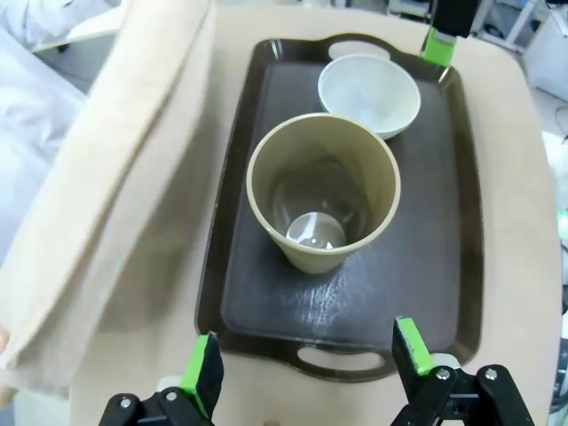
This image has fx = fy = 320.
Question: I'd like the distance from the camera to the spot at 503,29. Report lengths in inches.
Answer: 65.0 in.

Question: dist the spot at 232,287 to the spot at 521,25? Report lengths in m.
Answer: The distance is about 2.314 m.

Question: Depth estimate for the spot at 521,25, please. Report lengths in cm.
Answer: Roughly 139.1 cm.

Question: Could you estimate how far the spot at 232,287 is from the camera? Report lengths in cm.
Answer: That's 32.0 cm.

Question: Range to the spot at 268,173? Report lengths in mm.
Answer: It's roughly 217 mm from the lens.

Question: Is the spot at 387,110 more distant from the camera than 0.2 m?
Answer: Yes.

